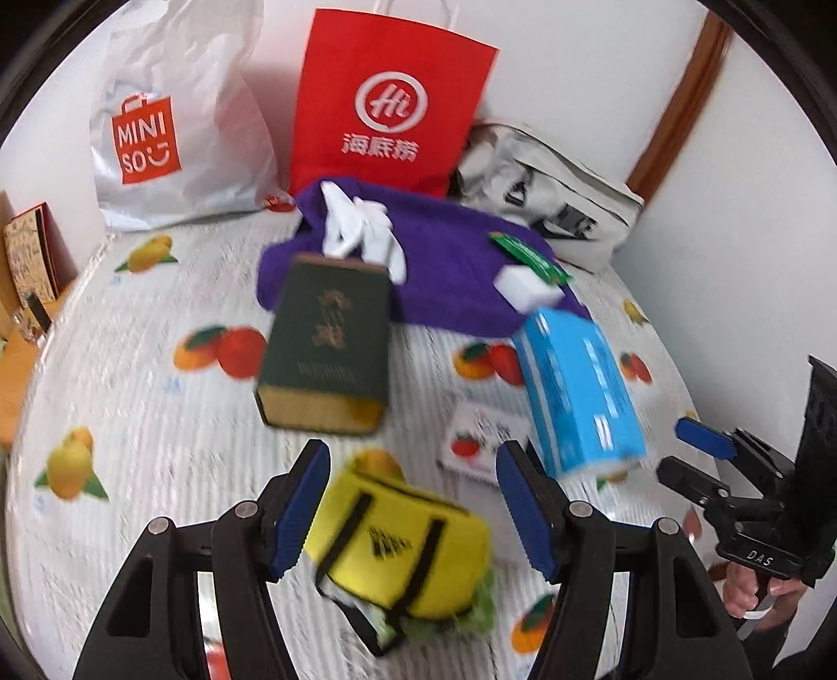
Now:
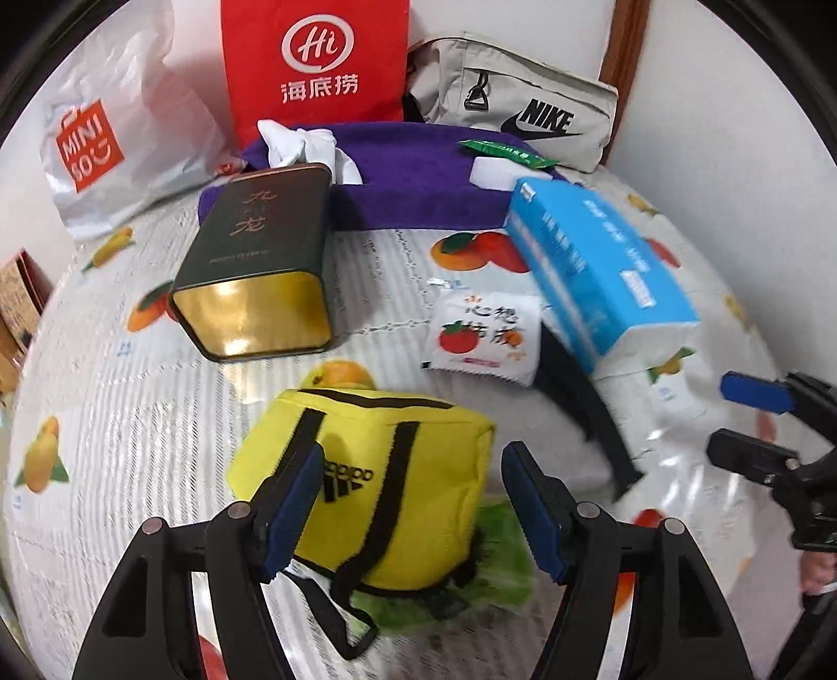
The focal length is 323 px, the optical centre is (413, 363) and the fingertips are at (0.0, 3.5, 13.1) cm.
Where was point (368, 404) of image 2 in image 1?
[407, 496]
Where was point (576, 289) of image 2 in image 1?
[558, 421]
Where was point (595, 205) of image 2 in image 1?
[591, 345]
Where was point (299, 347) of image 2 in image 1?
[344, 430]
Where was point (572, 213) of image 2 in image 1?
[572, 354]
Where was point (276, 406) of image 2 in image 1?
[336, 483]
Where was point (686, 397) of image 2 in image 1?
[625, 502]
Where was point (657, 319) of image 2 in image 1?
[611, 459]
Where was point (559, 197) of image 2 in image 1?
[566, 335]
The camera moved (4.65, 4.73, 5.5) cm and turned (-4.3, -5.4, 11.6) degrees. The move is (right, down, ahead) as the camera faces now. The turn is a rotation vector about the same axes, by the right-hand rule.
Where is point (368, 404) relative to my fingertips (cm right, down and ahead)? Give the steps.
In image 1: (407, 496)
Lens distortion: small
With the camera's turn undone = (407, 496) rotated by (4.3, 5.4, -11.6) degrees = (461, 465)
Disparity in x = 461 - 368 = 93 px
Pixels from centre = 461 - 413 = 48 px
Depth = (focal length * move right - pixels from centre * move ahead) / disparity = (323 * 4.65 - 48 * 5.5) / 93 = (1501.95 - 264) / 93 = 1237.95 / 93 = 13.3 cm
Right of the camera = (x - centre x) * depth / focal length = (368 - 413) * 13.3 / 323 = -1.9 cm
Down from the camera = (y - centre y) * depth / focal length = (404 - 363) * 13.3 / 323 = 1.7 cm
From the fingertips = (right, down, depth) - fingertips = (-1.9, 1.7, 13.3) - (0.0, 3.5, 13.1) = (-1.9, -1.8, 0.2) cm
Between the fingers? maybe
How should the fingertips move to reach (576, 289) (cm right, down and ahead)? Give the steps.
In image 1: (558, 421)
Lens distortion: too large to triangulate
Estimated depth: about 17.5 cm
Right of the camera: about 10.0 cm
Down from the camera: about -4.5 cm
From the fingertips = (right, down, depth) - fingertips = (10.0, -4.5, 17.5) - (0.0, 3.5, 13.1) = (10.0, -8.0, 4.4) cm
Between the fingers? no
